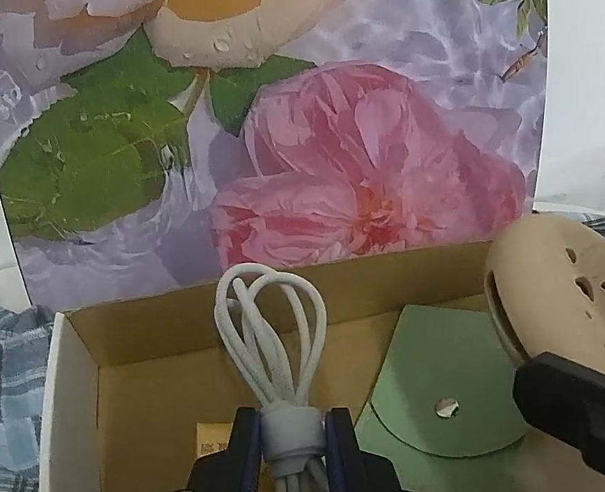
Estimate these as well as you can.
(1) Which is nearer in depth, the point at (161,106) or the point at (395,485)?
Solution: The point at (395,485).
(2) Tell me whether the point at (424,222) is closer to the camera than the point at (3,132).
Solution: Nope.
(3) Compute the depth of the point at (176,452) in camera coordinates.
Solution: 5.7 inches.
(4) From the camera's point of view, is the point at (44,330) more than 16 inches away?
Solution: Nope.
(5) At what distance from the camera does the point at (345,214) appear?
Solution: 8.4 inches.
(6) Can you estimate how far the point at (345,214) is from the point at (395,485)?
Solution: 5.9 inches.
